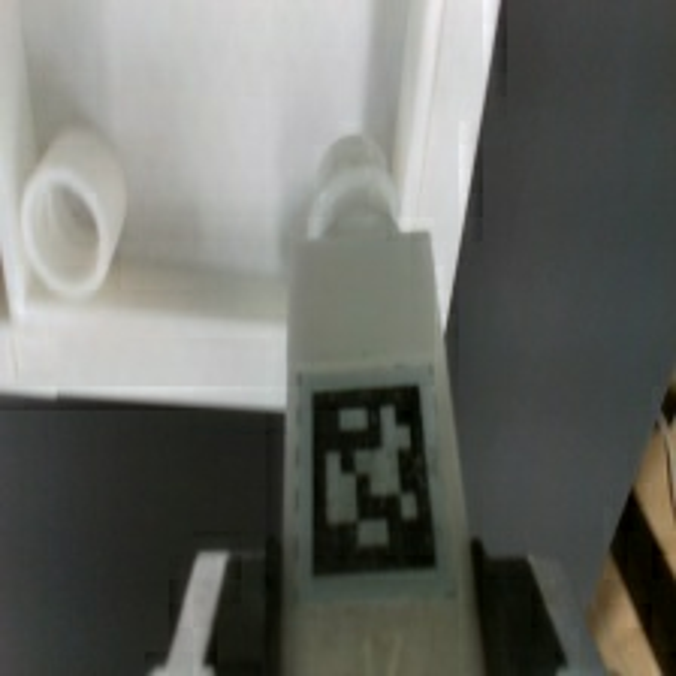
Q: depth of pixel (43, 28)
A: approximately 0.191 metres
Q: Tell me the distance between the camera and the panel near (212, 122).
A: approximately 0.206 metres
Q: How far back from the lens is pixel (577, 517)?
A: approximately 0.320 metres
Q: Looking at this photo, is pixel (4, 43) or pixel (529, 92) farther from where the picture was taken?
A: pixel (529, 92)
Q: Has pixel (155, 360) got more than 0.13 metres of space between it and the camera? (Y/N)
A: Y
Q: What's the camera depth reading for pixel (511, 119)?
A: approximately 0.222 metres
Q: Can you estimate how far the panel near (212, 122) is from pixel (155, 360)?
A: approximately 0.065 metres
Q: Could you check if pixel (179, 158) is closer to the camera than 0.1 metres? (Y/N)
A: N
